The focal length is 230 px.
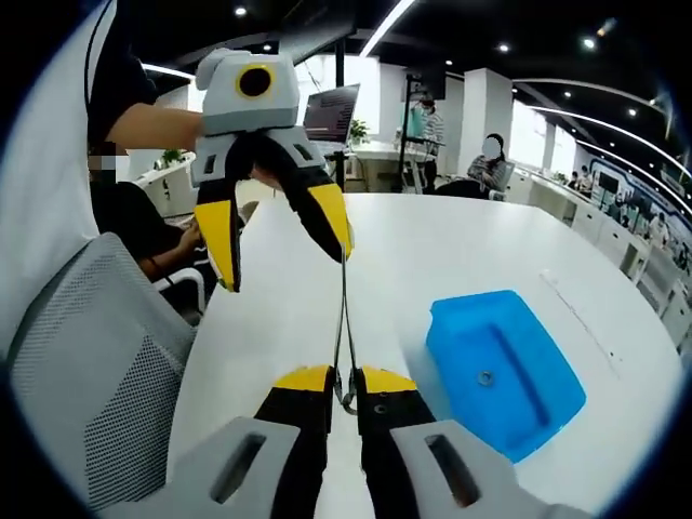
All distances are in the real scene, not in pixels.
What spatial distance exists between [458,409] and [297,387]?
153 mm

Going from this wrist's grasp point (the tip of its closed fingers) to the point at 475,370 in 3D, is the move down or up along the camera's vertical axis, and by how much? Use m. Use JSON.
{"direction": "down", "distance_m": 0.047}

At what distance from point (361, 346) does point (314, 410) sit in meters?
0.163

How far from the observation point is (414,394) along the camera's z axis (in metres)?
0.077

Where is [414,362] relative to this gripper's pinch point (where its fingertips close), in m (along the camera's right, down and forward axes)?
(0.063, 0.037, 0.081)

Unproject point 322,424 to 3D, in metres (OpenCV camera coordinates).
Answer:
(-0.008, 0.051, 0.060)

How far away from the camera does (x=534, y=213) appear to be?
68.6 centimetres

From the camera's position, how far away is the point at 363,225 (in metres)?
0.472

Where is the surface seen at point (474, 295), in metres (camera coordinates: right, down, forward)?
(0.133, 0.033, 0.212)

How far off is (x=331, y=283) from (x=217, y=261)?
0.216 m

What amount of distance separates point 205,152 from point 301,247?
0.272 metres

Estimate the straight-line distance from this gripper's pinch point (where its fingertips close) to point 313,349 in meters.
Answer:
0.104

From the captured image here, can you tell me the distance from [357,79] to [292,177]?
4486mm

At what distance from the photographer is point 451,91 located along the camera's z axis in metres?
3.219

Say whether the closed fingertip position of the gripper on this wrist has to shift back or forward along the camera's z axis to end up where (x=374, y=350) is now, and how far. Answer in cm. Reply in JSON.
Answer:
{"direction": "forward", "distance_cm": 9.4}

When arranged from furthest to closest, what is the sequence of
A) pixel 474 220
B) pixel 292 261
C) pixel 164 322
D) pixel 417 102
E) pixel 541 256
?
pixel 417 102 → pixel 474 220 → pixel 541 256 → pixel 292 261 → pixel 164 322

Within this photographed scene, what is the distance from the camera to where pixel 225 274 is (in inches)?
3.85

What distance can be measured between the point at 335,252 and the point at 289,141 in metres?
0.096

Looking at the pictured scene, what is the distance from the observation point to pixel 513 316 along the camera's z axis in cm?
21.1

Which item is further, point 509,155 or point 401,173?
point 509,155

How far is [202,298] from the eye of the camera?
22.39 inches

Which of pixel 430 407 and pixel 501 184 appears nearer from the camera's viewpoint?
pixel 430 407

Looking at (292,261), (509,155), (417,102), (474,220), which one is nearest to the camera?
(292,261)

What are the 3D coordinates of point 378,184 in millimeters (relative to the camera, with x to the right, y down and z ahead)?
(405, -1014, 2761)

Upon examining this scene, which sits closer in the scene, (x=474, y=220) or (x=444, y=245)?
(x=444, y=245)

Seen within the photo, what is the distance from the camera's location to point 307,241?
40.7 centimetres

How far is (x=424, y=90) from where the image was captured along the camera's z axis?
134.9 centimetres
